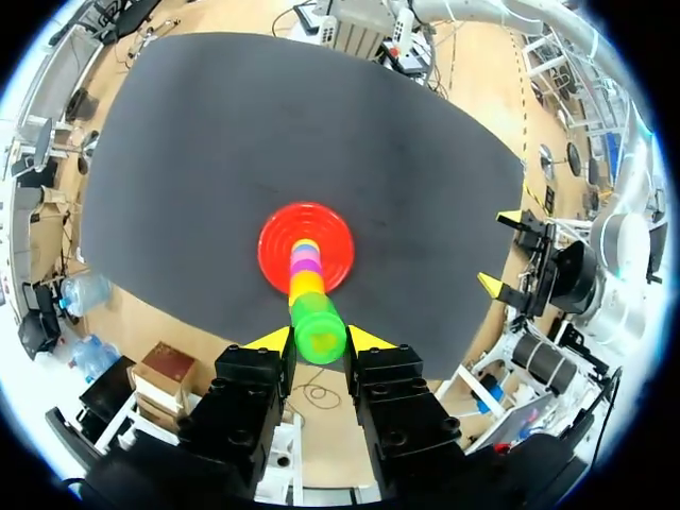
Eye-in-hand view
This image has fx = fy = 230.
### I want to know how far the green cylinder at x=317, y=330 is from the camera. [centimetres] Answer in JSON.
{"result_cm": 10.5}

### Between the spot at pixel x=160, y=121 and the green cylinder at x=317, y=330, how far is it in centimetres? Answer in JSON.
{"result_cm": 54.9}

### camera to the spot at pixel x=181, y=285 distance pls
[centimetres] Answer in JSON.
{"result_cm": 40.9}

